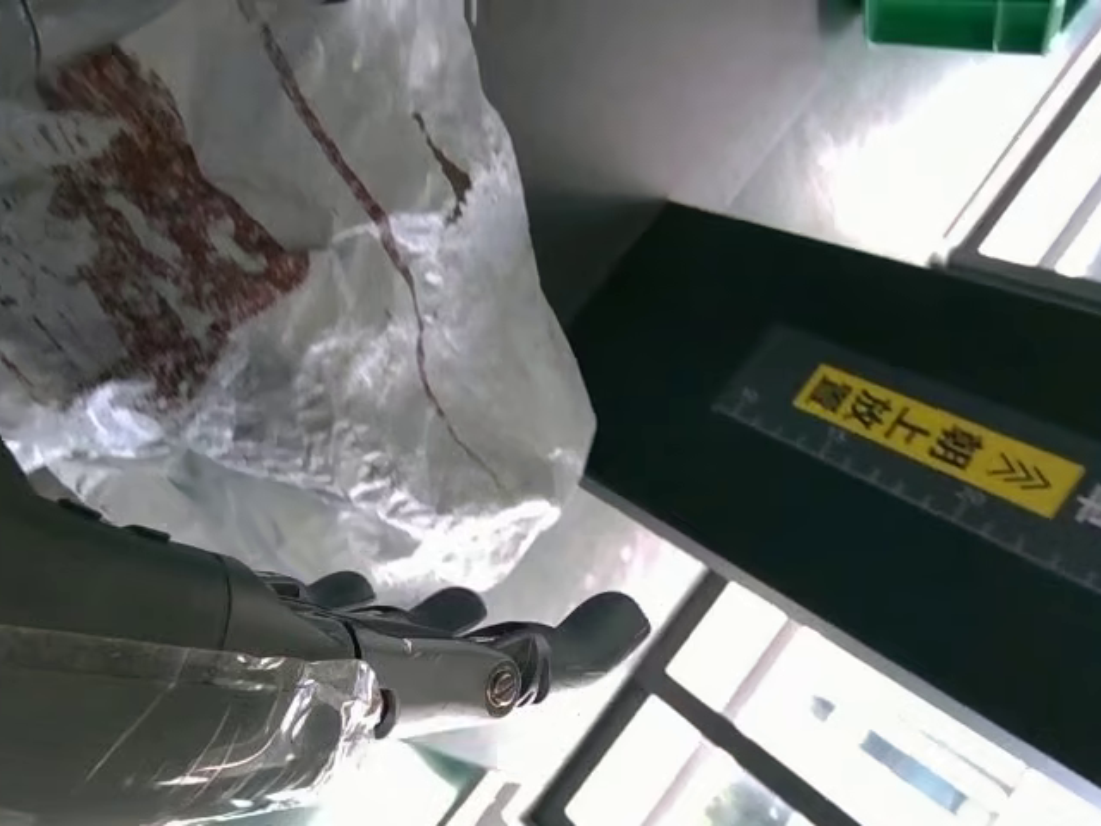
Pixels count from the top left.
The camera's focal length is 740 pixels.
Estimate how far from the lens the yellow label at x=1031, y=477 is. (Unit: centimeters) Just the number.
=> 24
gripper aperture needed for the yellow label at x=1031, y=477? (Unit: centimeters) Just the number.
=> 2
